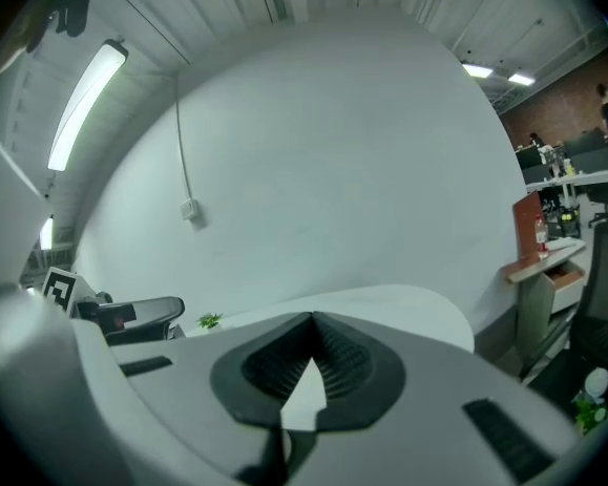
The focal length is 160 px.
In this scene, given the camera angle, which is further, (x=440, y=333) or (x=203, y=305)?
(x=203, y=305)

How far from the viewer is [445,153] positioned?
52.2cm

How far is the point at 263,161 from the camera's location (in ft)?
2.125

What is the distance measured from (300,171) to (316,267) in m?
0.413

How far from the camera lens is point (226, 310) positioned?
76.4cm

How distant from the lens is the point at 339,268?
0.656 m

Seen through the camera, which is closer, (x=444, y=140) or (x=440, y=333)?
(x=440, y=333)

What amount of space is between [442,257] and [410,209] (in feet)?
0.942

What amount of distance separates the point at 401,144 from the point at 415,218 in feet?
1.114

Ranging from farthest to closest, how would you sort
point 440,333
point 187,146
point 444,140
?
1. point 187,146
2. point 444,140
3. point 440,333

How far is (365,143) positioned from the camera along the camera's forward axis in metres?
0.577

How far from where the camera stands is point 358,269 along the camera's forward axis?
645 mm

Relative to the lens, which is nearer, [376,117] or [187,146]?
[376,117]

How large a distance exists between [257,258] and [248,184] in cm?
34.0

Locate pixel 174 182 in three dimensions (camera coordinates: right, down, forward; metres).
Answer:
(-0.742, -0.336, 0.729)

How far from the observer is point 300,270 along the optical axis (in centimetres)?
68.1

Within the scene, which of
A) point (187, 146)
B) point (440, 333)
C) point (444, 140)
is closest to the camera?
point (440, 333)

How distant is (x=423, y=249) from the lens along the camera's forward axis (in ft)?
1.960

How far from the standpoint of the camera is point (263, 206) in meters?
0.672

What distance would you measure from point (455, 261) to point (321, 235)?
667 mm

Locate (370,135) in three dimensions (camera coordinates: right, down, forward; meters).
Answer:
(0.285, -0.466, 0.570)

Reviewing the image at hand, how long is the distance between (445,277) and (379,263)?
0.367m

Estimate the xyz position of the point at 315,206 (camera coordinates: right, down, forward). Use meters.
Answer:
(0.047, -0.152, 0.641)
